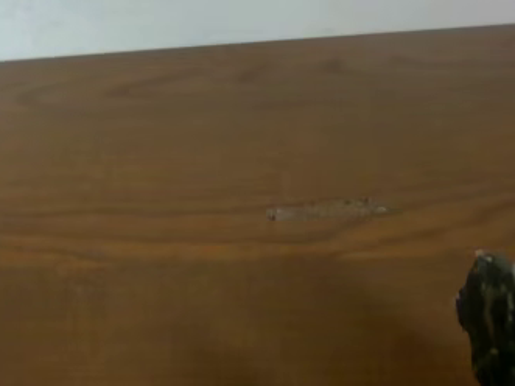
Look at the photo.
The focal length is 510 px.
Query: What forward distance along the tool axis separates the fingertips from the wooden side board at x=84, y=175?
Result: 29.0 centimeters
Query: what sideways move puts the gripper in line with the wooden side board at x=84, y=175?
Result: 9.7 centimeters left
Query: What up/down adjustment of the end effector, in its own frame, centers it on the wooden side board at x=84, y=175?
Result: 13.9 centimeters down
